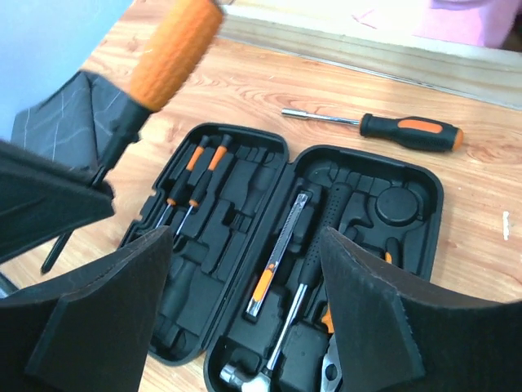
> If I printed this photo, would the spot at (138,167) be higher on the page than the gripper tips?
Yes.
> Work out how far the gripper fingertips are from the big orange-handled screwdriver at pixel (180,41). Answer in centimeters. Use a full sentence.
Distance from the claw tips to the big orange-handled screwdriver at pixel (180,41) is estimated at 9.9 cm.
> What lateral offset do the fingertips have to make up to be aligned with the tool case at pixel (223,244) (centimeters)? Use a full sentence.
To be in line with the tool case at pixel (223,244), the fingertips should slide 2.9 cm to the left.
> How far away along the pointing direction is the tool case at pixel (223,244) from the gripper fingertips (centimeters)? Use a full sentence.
Depth-wise, along the approach, the tool case at pixel (223,244) lies in front of the fingers by 8.9 cm.
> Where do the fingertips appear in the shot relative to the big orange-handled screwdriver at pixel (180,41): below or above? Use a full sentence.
In the shot, the fingertips are below the big orange-handled screwdriver at pixel (180,41).
